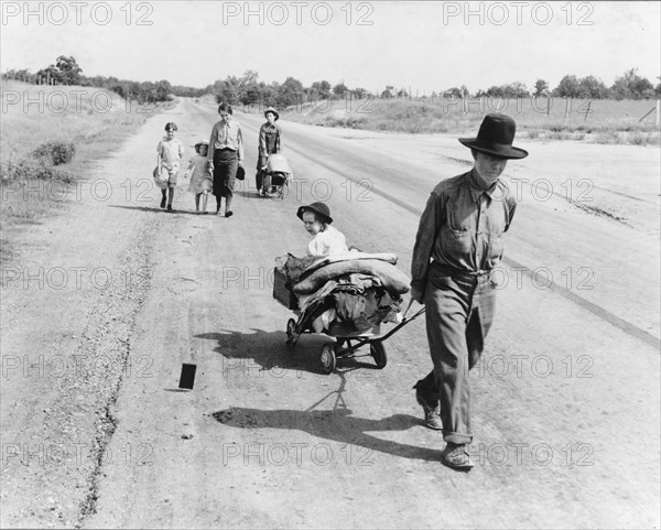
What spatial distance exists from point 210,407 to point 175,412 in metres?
0.28

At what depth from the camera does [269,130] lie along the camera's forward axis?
59.4ft

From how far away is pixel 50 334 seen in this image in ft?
26.2

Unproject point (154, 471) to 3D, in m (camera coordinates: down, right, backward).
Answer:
(1.30, -1.11, -5.11)

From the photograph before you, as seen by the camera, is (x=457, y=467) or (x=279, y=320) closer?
(x=457, y=467)

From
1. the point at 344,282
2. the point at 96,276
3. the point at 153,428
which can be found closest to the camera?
the point at 153,428

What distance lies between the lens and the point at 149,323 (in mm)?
8250

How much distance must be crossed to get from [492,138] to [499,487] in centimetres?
220

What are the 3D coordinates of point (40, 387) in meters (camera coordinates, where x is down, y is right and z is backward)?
(1.00, -2.37, -6.61)

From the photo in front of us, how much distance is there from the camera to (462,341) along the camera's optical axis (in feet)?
17.6

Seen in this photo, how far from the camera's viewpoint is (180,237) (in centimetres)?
1277

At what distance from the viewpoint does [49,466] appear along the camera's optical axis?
5.16m

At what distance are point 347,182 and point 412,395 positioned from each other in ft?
49.1

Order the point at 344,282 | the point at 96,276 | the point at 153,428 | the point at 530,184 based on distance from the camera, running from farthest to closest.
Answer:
1. the point at 530,184
2. the point at 96,276
3. the point at 344,282
4. the point at 153,428

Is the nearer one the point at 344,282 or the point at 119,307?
the point at 344,282

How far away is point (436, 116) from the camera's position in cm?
6700

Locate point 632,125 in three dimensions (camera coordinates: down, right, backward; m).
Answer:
(-7.73, 16.72, -44.81)

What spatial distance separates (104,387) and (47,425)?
78 cm

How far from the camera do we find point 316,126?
6544 centimetres

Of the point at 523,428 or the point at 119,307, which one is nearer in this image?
the point at 523,428

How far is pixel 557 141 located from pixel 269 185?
22349 mm

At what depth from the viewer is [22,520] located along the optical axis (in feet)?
14.6

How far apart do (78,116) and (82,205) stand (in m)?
50.7
